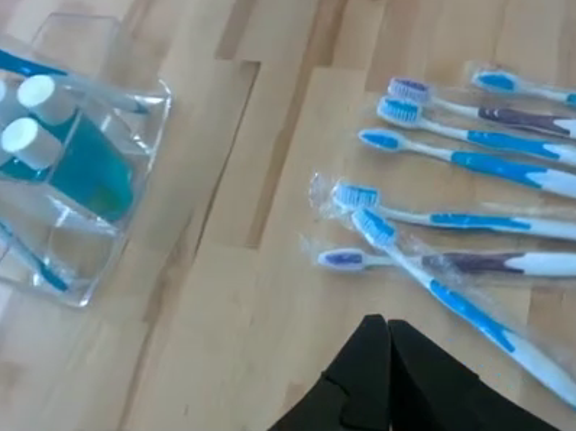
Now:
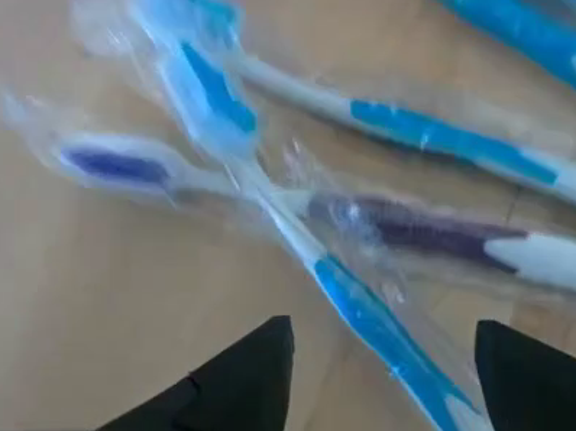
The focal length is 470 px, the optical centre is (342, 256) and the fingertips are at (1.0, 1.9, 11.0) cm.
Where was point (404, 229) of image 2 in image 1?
[466, 263]
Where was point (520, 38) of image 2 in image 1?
[501, 172]
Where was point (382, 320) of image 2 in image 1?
[463, 305]
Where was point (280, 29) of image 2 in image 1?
[393, 194]
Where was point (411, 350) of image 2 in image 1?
[481, 315]
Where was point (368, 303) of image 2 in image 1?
[455, 298]
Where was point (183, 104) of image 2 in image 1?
[364, 230]
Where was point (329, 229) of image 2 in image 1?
[432, 269]
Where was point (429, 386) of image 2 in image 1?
[493, 329]
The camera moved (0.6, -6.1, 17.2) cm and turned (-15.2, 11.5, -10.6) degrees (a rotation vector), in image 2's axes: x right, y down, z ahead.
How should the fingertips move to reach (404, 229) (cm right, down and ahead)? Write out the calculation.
Same point in image 1: (466, 263)
Lens distortion: small
Corrected for the turn = (466, 263) rotated by (15.2, -11.5, 10.6) degrees = (379, 152)
Parallax in y = 152 - 229 = -77 px
Pixels from centre = 152 - 256 = -104 px
Depth = (focal length * move down - pixels from centre * move ahead) / parallax = (470 * (-6.1) - (-104) * 17.2) / (-77) = (-2867 - (-1788.8)) / (-77) = -1078.2 / (-77) = 14.0 cm
Right of the camera = (x - centre x) * depth / focal length = (404 - 342) * 14.0 / 470 = 1.8 cm
Down from the camera = (y - centre y) * depth / focal length = (229 - 256) * 14.0 / 470 = -0.8 cm
From the fingertips = (right, down, depth) - fingertips = (1.8, -0.8, 14.0) - (1.0, 1.9, 11.0) = (0.8, -2.7, 3.0) cm
Between the fingers? no
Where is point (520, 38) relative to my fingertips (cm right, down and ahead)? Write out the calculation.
Same point in image 1: (501, 172)
Lens distortion: small
Corrected for the turn = (501, 172) rotated by (15.2, -11.5, 10.6) degrees = (434, 66)
Parallax in x = 434 - 520 = -86 px
Pixels from centre = 434 - 342 = 92 px
Depth = (focal length * move right - pixels from centre * move ahead) / parallax = (470 * 0.6 - 92 * 17.2) / (-86) = (282 - 1582.4) / (-86) = -1300.4 / (-86) = 15.1 cm
Right of the camera = (x - centre x) * depth / focal length = (520 - 342) * 15.1 / 470 = 5.7 cm
Down from the camera = (y - centre y) * depth / focal length = (38 - 256) * 15.1 / 470 = -7.0 cm
From the fingertips = (right, down, depth) - fingertips = (5.7, -7.0, 15.1) - (1.0, 1.9, 11.0) = (4.7, -8.9, 4.1) cm
Between the fingers? no
